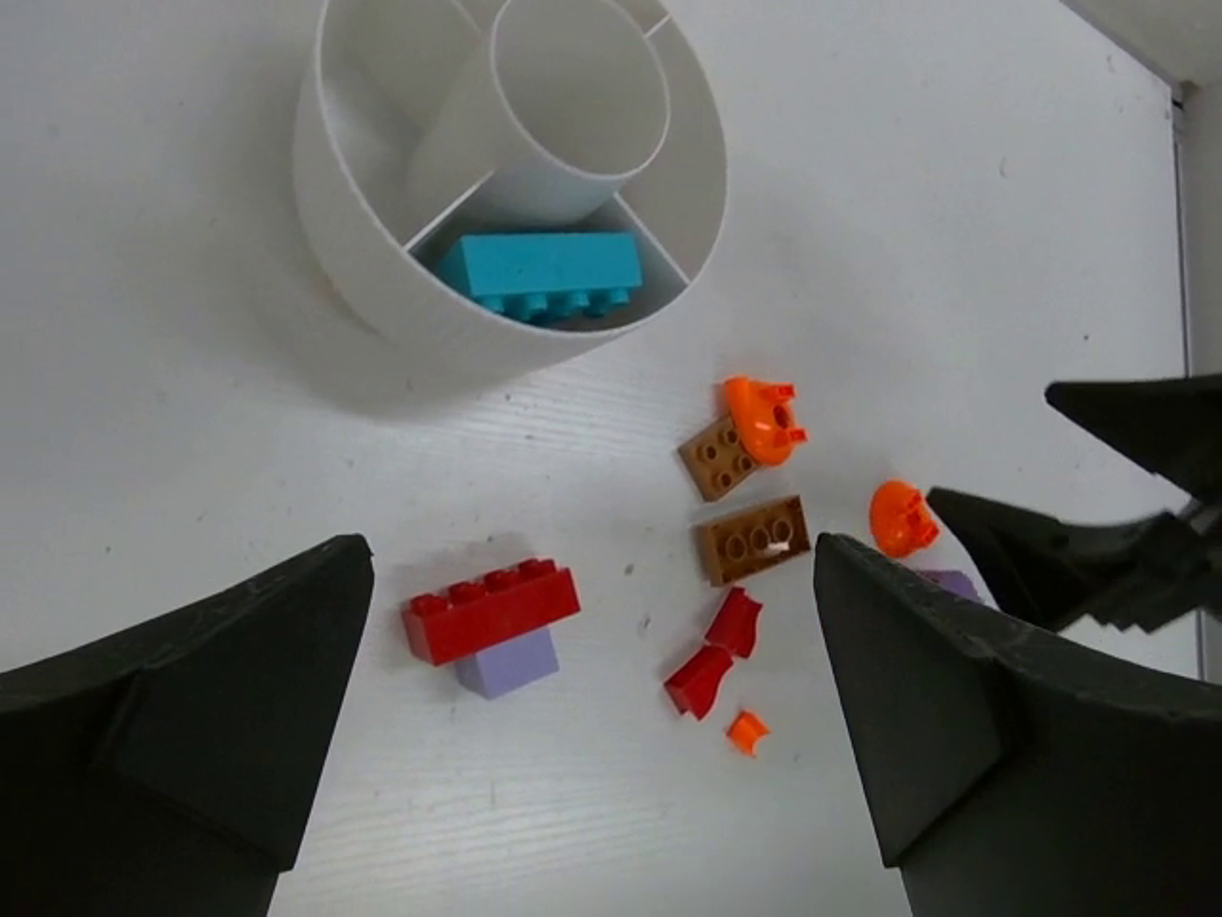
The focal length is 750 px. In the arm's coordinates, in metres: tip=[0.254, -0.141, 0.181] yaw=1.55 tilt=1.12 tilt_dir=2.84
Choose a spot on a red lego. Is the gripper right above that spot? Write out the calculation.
Red lego: at (455, 621)
Where the gripper would land: (385, 567)
Error right in the image ≈ 0.019 m
Error up in the image ≈ -0.021 m
Image right, in the arm's axes = (cos(yaw), sin(yaw)) = (cos(1.55), sin(1.55)) = (0.021, 1.000)
Image up, in the arm's axes = (-sin(yaw), cos(yaw)) = (-1.000, 0.021)
Move = error right × image right + error up × image up = 0.019 × (0.021, 1.000) + (-0.021) × (-1.000, 0.021) = (0.021, 0.019) m
Target = tip + move = (0.254, -0.141) + (0.021, 0.019) = (0.275, -0.122) m
Distance to move = √(0.021² + 0.019²) = 0.028 m
Lined up (within 0.02 m)? 0.028 ≥ 0.02, so no
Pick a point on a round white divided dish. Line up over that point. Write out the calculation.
Round white divided dish: at (613, 148)
Where the gripper would land: (385, 567)
Error right in the image ≈ 0.047 m
Error up in the image ≈ 0.141 m
Image right, in the arm's axes = (cos(yaw), sin(yaw)) = (cos(1.55), sin(1.55)) = (0.021, 1.000)
Image up, in the arm's axes = (-sin(yaw), cos(yaw)) = (-1.000, 0.021)
Move = error right × image right + error up × image up = 0.047 × (0.021, 1.000) + 0.141 × (-1.000, 0.021) = (-0.140, 0.050) m
Target = tip + move = (0.254, -0.141) + (-0.140, 0.050) = (0.114, -0.091) m
Distance to move = √((-0.140)² + 0.050²) = 0.149 m
Lined up before moving (within 0.02 m)? 0.149 ≥ 0.02, so no
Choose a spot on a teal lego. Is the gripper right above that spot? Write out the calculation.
Teal lego: at (537, 277)
Where the gripper would land: (385, 567)
Error right in the image ≈ 0.023 m
Error up in the image ≈ 0.092 m
Image right, in the arm's axes = (cos(yaw), sin(yaw)) = (cos(1.55), sin(1.55)) = (0.021, 1.000)
Image up, in the arm's axes = (-sin(yaw), cos(yaw)) = (-1.000, 0.021)
Move = error right × image right + error up × image up = 0.023 × (0.021, 1.000) + 0.092 × (-1.000, 0.021) = (-0.092, 0.025) m
Target = tip + move = (0.254, -0.141) + (-0.092, 0.025) = (0.162, -0.116) m
Distance to move = √((-0.092)² + 0.025²) = 0.095 m
Lined up (within 0.02 m)? 0.095 ≥ 0.02, so no
